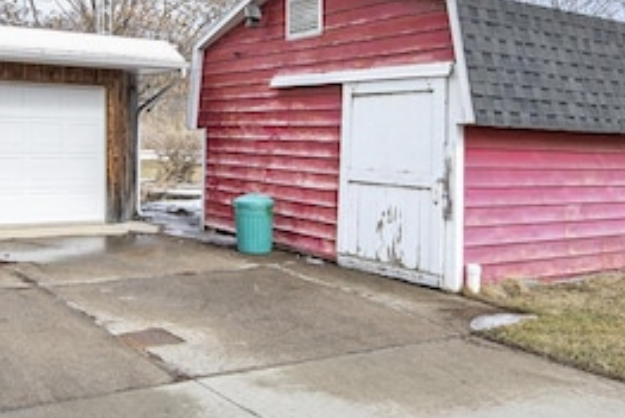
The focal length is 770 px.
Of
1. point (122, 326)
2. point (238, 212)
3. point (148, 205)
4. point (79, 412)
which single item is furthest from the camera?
point (148, 205)

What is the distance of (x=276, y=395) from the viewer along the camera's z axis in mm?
4849

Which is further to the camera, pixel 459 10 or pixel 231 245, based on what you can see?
pixel 231 245

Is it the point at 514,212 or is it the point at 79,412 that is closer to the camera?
the point at 79,412

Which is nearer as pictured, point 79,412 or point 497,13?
point 79,412

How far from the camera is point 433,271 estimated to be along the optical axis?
8173 mm

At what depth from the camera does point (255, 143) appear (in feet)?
35.4

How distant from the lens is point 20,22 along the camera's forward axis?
22.9 meters

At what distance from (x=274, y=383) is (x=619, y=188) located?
20.3 feet

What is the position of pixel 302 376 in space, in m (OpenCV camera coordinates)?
(-0.08, 1.07, 5.27)

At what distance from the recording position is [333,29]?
9.33m

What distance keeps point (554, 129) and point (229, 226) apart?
4.87m

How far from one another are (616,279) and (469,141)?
2.77 m

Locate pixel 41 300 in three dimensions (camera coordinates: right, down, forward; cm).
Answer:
(-237, 79, 670)

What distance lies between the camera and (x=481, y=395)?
5138 mm

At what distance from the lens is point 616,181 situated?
9.66m

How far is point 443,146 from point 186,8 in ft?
54.9

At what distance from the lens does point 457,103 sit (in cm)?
777

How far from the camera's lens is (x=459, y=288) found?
799cm

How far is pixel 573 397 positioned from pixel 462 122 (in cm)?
320

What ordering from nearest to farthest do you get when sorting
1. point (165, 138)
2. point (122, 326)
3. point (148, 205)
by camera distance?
point (122, 326)
point (148, 205)
point (165, 138)

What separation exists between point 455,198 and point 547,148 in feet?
4.91

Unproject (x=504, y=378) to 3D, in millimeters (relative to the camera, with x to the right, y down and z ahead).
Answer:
(1244, 1091, 5520)
